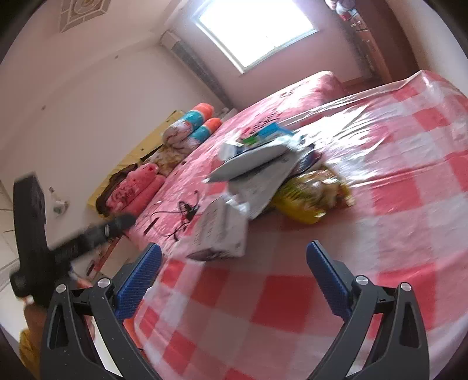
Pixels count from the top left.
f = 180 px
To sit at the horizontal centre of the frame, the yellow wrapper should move left.
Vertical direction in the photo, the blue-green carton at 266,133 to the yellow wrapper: down.
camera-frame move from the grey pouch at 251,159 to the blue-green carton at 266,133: 2.8 cm to the right, 5.3 cm up and 5.4 cm forward
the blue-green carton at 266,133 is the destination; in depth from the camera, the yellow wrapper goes farther
